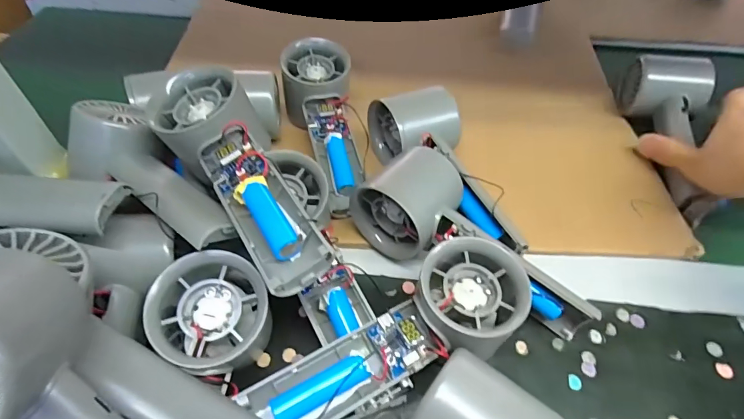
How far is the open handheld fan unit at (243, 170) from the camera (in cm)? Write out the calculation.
Endpoints: (174, 74), (320, 277)
Real size ≈ 14.1 cm
Size in the image = sqrt((320 - 174)^2 + (277 - 74)^2) = 250 px
Focal length ≈ 420 px
Depth = focal length * real size / size in the image = 420 * 14.1 / 250 = 23.7 cm
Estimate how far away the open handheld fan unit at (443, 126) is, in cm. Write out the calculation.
Endpoints: (435, 86), (519, 253)
Real size ≈ 13.4 cm
Size in the image = sqrt((519 - 435)^2 + (253 - 86)^2) = 187 px
Depth = focal length * real size / size in the image = 420 * 13.4 / 187 = 30.1 cm
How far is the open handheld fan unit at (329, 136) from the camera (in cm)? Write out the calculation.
Endpoints: (312, 37), (334, 217)
Real size ≈ 14.6 cm
Size in the image = sqrt((334 - 312)^2 + (217 - 37)^2) = 181 px
Depth = focal length * real size / size in the image = 420 * 14.6 / 181 = 33.9 cm
